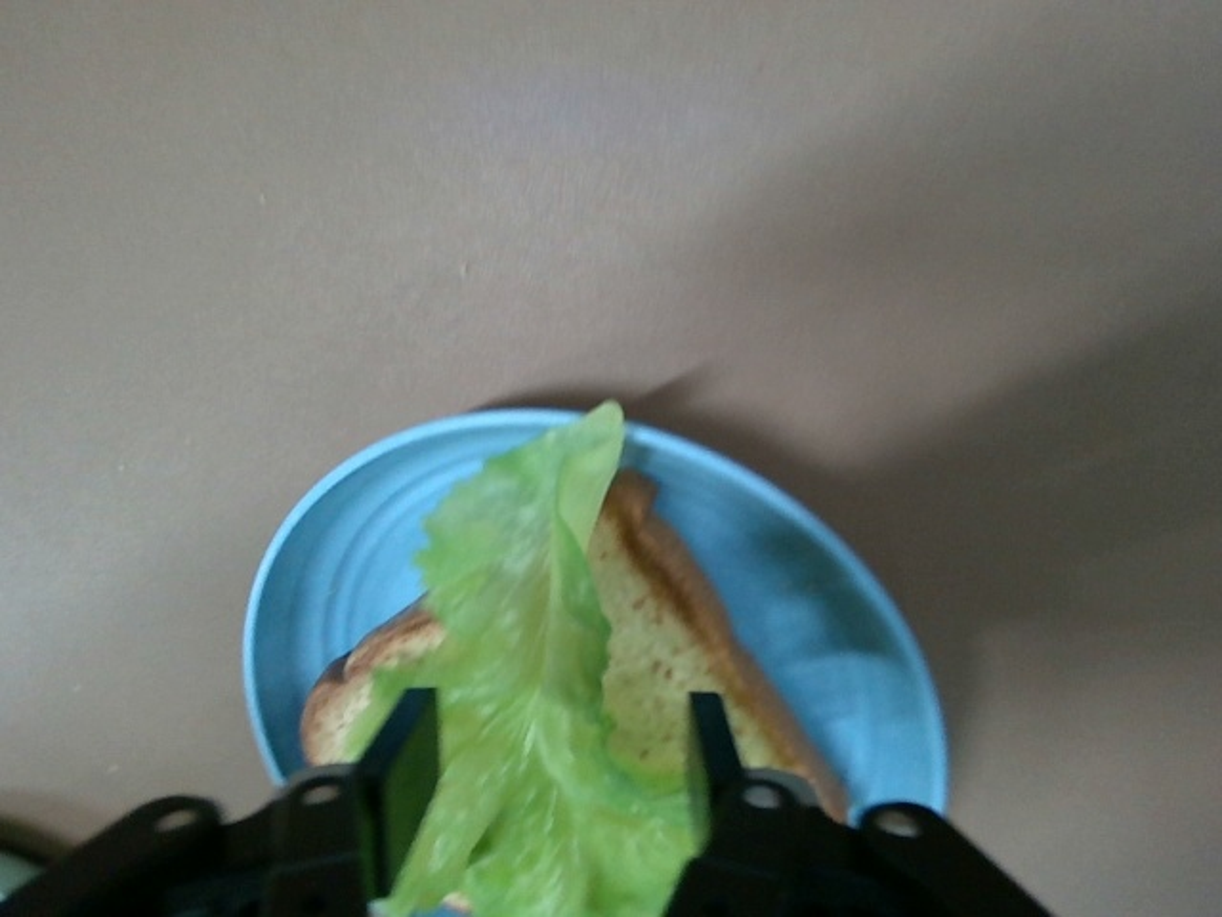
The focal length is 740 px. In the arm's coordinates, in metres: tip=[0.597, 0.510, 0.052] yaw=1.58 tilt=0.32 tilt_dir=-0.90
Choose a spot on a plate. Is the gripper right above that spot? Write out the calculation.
Plate: at (812, 616)
Spot straight below the gripper: (572, 719)
Offset right in the image ≈ 0.052 m
Offset up in the image ≈ 0.011 m
Image right, in the arm's axes = (cos(yaw), sin(yaw)) = (cos(1.58), sin(1.58)) = (-0.009, 1.000)
Image up, in the arm's axes = (-sin(yaw), cos(yaw)) = (-1.000, -0.009)
Move = offset right * image right + offset up * image up = 0.052 * (-0.009, 1.000) + 0.011 * (-1.000, -0.009) = (-0.011, 0.052) m
Target = tip + move = (0.597, 0.510) + (-0.011, 0.052) = (0.586, 0.562) m
Distance to move = sqrt((-0.011)^2 + 0.052^2) = 0.053 m
Lined up (within 0.02 m)? 0.053 >= 0.02, so no
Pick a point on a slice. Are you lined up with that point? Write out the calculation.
Slice: at (673, 648)
Spot straight below the gripper: (572, 719)
Offset right in the image ≈ 0.018 m
Offset up in the image ≈ 0.005 m
Image right, in the arm's axes = (cos(yaw), sin(yaw)) = (cos(1.58), sin(1.58)) = (-0.009, 1.000)
Image up, in the arm's axes = (-sin(yaw), cos(yaw)) = (-1.000, -0.009)
Move = offset right * image right + offset up * image up = 0.018 * (-0.009, 1.000) + 0.005 * (-1.000, -0.009) = (-0.005, 0.018) m
Target = tip + move = (0.597, 0.510) + (-0.005, 0.018) = (0.592, 0.528) m
Distance to move = sqrt((-0.005)^2 + 0.018^2) = 0.019 m
Lined up (within 0.02 m)? 0.019 < 0.02, so yes
